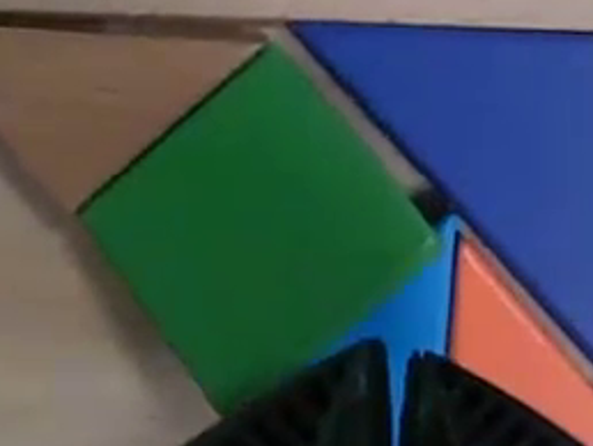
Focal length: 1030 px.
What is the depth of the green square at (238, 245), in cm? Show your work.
Actual size ≈ 3.7 cm
Endpoints: (151, 319), (364, 140)
Size in the image = sqrt((364 - 151)^2 + (319 - 140)^2) = 278 px
Depth = focal length * actual size / size in the image = 1030 * 3.7 / 278 = 13.7 cm
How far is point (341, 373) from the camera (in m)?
0.122
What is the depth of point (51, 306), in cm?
14.8
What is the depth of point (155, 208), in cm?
13.6
